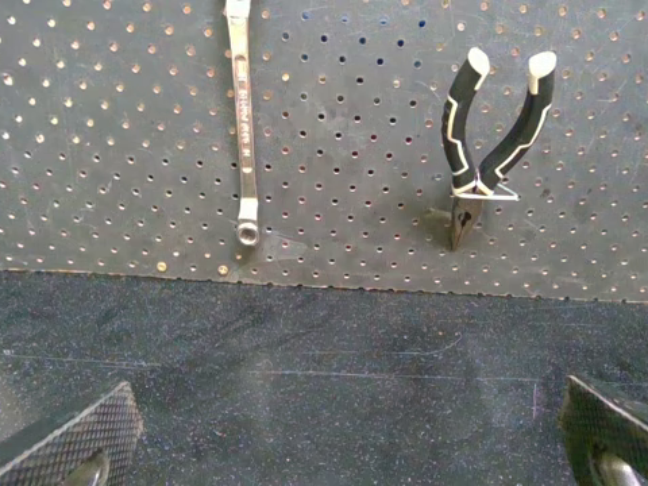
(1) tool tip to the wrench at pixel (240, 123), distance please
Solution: 26.1 cm.
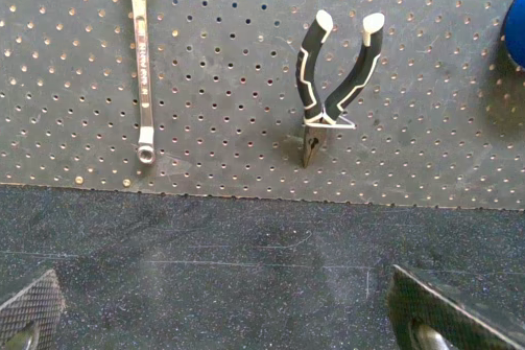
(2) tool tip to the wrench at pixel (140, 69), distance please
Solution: 26.1 cm.
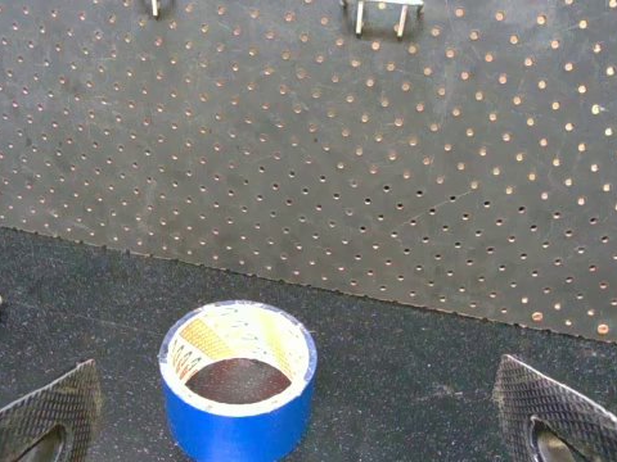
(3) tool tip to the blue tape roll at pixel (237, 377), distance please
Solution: 20.5 cm.
